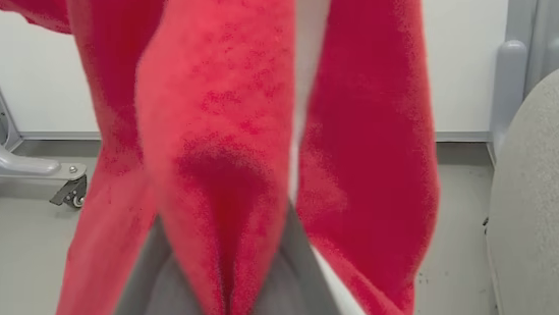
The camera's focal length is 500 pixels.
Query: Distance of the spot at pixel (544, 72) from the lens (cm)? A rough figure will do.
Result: About 78 cm
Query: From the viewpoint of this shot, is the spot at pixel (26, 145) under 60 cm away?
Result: Nope
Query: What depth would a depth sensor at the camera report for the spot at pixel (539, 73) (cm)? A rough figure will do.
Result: About 78 cm
